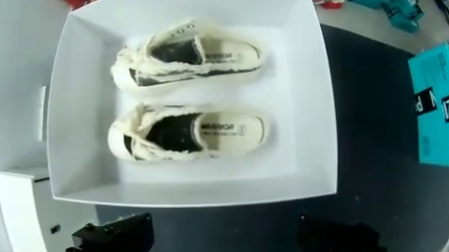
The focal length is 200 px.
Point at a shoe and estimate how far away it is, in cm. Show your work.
Pixel: (160, 132)
Endpoints: (188, 106), (188, 160)
Size in the image = 160 - 106 = 54 px
Physical size ≈ 8.1 cm
Distance = focal length * physical size / size in the image = 200 * 8.1 / 54 = 30.0 cm
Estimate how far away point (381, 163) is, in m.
0.343
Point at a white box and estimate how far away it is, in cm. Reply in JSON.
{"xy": [270, 10], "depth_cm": 28.7}
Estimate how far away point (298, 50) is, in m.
0.291
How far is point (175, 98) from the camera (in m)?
0.350
